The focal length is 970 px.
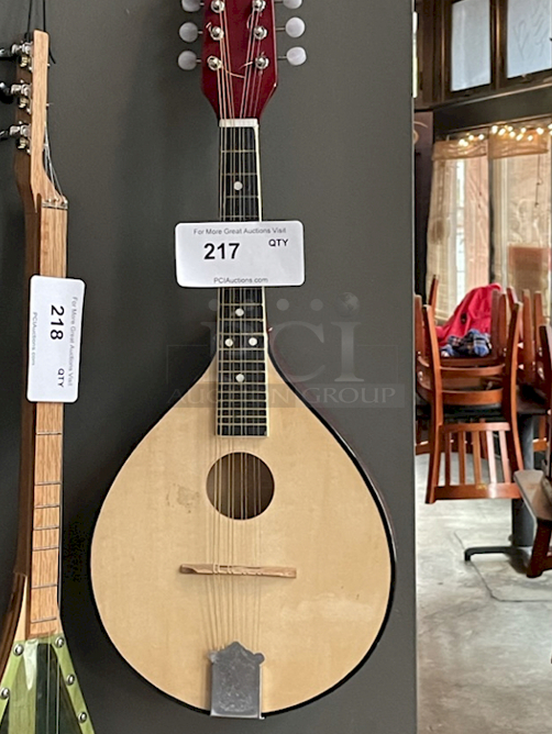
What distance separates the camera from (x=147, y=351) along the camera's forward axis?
143cm

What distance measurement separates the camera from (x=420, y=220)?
26.9ft

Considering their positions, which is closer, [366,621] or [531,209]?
[366,621]

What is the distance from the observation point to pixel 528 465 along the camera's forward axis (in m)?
4.24

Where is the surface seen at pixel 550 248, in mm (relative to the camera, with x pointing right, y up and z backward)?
(1924, 829, -6790)

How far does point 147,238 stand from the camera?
1413 millimetres

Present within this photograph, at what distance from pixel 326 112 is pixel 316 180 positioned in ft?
0.32

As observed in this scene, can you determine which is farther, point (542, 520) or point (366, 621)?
point (542, 520)

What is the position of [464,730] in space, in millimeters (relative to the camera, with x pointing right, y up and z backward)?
(528, -1017, -2736)

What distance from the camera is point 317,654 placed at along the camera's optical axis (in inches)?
51.7

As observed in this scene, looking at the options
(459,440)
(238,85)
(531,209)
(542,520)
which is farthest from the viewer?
(531,209)

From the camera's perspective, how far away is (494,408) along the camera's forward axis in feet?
13.7

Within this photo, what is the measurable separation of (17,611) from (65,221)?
506 millimetres

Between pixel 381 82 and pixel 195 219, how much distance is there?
329 millimetres

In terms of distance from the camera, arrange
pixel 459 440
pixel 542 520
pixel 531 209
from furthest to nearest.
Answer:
pixel 531 209, pixel 459 440, pixel 542 520

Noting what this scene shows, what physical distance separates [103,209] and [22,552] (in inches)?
19.5

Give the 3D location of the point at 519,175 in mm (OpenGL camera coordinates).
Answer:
(1809, 1426, -7186)

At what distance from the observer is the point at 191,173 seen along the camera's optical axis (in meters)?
1.40

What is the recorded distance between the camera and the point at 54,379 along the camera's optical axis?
126 cm

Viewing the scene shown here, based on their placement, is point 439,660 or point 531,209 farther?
point 531,209

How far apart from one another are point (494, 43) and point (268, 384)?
6.71 m

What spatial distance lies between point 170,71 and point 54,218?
0.30 meters

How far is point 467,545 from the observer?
171 inches
